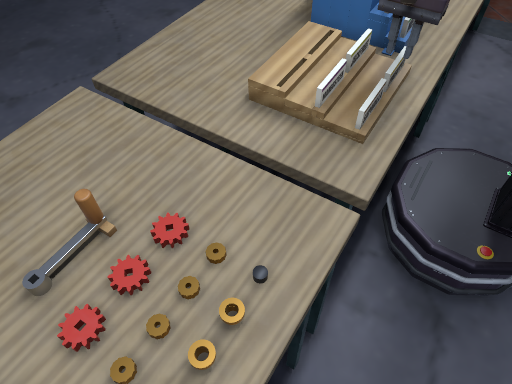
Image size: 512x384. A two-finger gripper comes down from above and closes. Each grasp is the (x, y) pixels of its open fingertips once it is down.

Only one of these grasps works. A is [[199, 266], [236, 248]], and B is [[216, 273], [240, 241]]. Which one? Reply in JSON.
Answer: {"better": "A", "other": "slips"}

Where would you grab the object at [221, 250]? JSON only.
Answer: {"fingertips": [[199, 258], [233, 251]]}

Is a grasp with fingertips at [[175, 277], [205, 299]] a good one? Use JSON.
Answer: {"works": true}

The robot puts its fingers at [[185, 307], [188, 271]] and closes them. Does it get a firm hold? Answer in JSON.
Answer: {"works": true}

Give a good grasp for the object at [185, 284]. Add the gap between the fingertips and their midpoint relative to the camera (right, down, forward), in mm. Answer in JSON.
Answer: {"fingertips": [[171, 296], [206, 282]], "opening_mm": 51, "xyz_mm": [-94, 138, 556]}

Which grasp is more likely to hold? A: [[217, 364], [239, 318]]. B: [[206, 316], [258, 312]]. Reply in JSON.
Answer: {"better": "B", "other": "finger_hits_object"}

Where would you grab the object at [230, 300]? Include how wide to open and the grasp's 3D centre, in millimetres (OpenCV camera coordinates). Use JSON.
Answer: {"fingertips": [[212, 319], [253, 311]], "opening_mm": 55, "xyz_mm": [-31, 167, 527]}

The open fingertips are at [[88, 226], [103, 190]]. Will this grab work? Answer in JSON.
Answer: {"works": true}

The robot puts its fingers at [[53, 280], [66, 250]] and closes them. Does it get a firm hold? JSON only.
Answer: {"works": false, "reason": "too_narrow"}

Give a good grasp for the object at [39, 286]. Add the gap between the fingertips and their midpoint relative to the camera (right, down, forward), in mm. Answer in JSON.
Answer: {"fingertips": [[49, 251], [79, 270]], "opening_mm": 64, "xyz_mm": [-286, 103, 584]}

